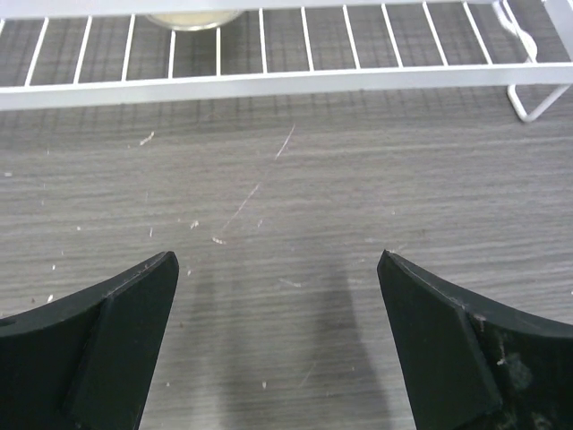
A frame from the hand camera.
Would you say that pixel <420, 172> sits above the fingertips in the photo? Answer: yes
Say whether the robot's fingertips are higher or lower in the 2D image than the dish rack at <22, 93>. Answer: lower
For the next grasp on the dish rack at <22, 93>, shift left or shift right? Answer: left
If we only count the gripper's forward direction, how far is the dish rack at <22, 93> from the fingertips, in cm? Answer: approximately 7.9 cm
